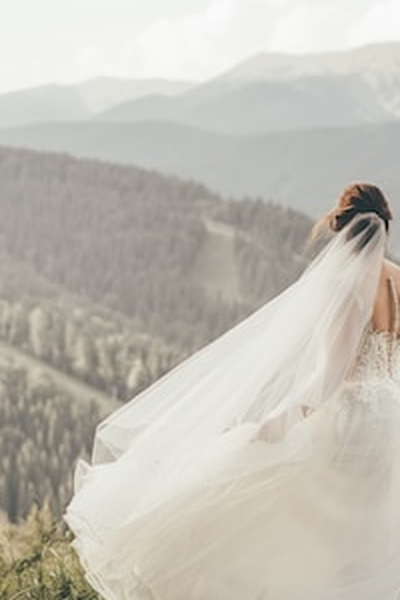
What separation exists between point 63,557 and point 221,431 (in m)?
2.46

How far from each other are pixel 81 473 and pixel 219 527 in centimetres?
166

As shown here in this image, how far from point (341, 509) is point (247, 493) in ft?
2.01

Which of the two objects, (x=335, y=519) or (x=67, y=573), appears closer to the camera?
(x=335, y=519)

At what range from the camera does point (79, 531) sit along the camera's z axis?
8302 mm

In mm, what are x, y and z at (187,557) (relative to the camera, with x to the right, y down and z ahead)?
(-77, 1623, 7803)

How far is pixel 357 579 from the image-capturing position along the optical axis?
763 centimetres

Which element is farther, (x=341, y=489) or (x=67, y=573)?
(x=67, y=573)

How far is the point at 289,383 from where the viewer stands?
8.65m

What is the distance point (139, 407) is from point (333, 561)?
7.28 ft

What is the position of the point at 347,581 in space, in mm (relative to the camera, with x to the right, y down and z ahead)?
(918, 1749, 7624)

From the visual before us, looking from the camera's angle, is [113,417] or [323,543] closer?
[323,543]

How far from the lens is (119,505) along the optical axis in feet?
27.2

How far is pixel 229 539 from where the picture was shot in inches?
307

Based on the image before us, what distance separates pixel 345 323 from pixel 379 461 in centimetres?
103

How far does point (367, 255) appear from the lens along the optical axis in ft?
27.7

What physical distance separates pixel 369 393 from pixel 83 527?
211 cm

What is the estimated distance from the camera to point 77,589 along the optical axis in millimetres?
9050

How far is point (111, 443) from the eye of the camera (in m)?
9.11

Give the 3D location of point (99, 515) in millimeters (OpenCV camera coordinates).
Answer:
(-668, 1434, 8272)

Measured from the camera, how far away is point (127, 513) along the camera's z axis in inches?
323
